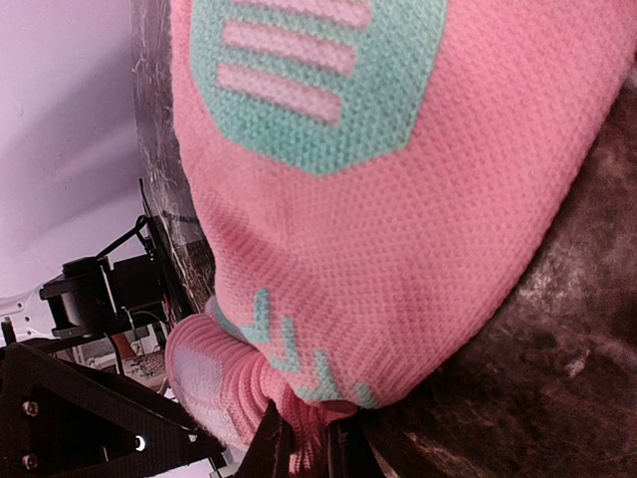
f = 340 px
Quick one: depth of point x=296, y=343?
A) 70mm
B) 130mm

A

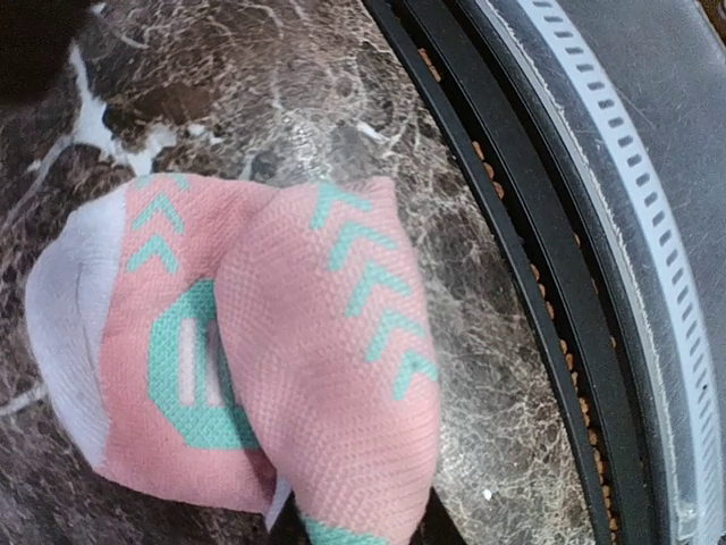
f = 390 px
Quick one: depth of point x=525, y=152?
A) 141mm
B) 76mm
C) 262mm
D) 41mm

A

